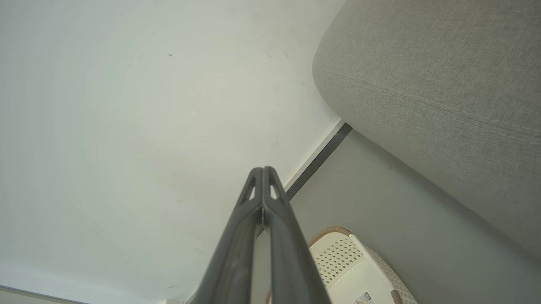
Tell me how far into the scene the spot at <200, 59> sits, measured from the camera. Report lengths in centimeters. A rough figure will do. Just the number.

52

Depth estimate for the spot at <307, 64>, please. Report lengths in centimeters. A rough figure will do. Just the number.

57

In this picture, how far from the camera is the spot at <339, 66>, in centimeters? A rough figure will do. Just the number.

37

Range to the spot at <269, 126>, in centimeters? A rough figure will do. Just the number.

63

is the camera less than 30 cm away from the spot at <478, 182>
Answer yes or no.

Yes

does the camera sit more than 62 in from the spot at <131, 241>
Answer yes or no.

No

